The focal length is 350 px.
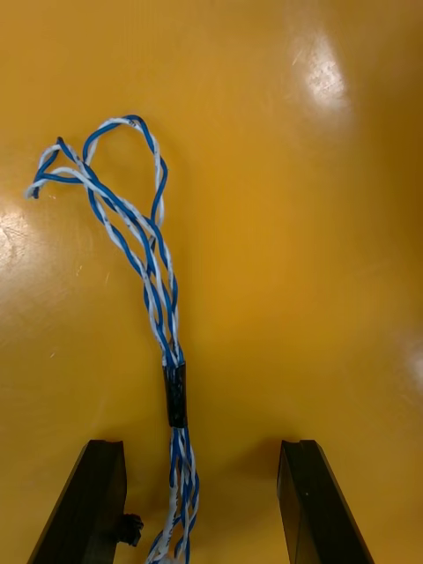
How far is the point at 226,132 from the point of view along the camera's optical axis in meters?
0.08

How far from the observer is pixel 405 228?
0.299 feet

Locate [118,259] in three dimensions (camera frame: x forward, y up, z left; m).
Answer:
(0.090, 0.006, 0.022)

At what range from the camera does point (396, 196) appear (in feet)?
0.29

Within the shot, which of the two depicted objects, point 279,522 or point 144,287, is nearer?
point 144,287

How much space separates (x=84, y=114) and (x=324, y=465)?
108mm

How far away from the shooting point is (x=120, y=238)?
8.3 centimetres

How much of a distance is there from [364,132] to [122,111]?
5.9cm

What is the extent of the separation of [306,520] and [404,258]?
69 mm

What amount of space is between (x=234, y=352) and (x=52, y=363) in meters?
0.05

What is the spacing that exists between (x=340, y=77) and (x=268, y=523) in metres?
0.13

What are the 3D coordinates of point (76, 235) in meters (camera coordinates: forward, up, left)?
(0.088, 0.012, 0.032)

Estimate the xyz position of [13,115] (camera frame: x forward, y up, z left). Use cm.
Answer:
(8.1, 3.9, 4.5)

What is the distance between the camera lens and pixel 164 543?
10.5 cm

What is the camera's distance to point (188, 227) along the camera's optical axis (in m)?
0.09

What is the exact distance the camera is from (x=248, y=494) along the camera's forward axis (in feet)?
0.35

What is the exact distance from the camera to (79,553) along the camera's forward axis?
0.230ft

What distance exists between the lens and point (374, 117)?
0.278 feet

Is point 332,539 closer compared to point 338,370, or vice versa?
point 332,539

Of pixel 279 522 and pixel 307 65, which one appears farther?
pixel 279 522

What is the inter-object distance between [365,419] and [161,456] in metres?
0.06
